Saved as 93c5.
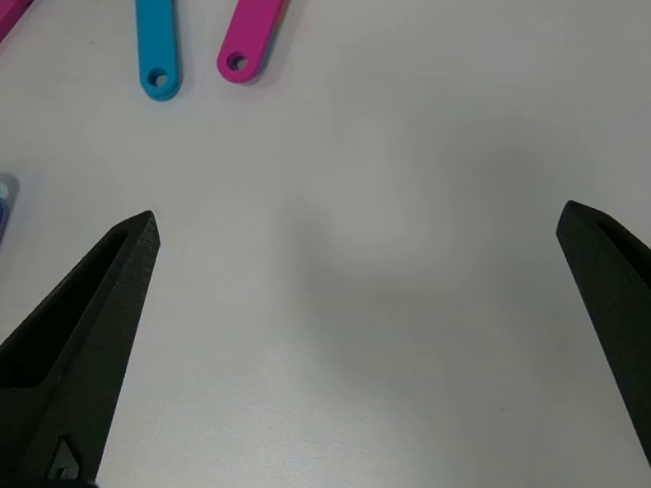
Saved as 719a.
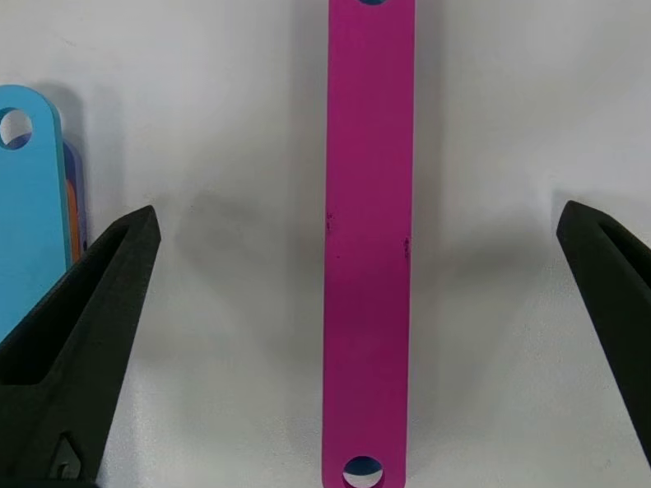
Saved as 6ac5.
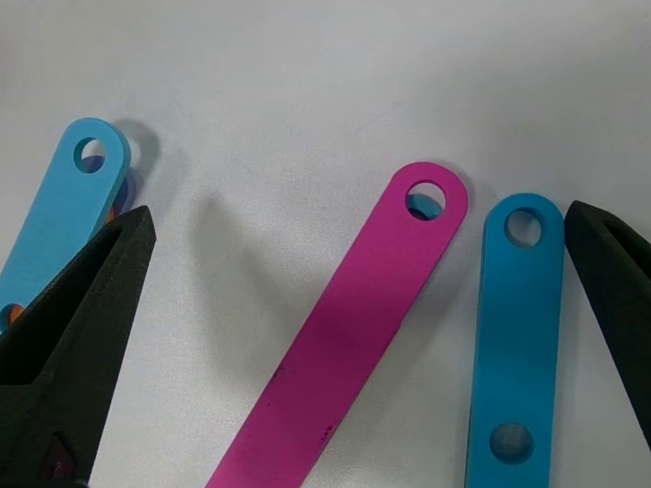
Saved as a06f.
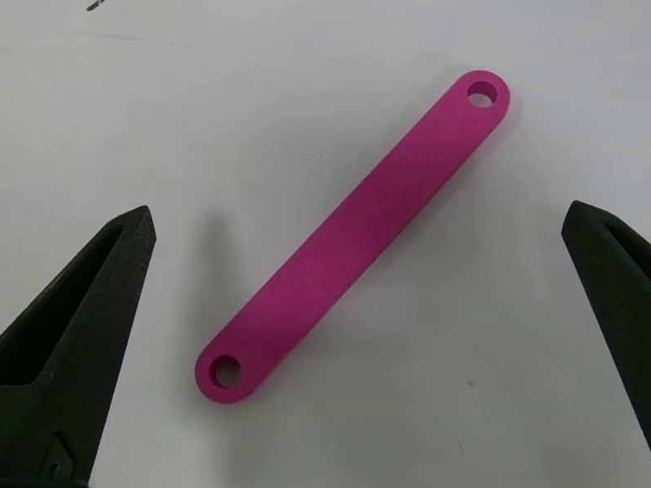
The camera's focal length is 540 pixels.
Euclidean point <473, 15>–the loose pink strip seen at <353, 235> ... 4 inches.
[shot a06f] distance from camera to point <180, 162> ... 7 inches.
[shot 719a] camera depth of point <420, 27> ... 5 inches.
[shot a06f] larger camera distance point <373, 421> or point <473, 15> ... Point <473, 15>.
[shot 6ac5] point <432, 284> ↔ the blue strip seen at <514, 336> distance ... 1 inch.
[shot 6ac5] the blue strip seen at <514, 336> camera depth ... 5 inches.
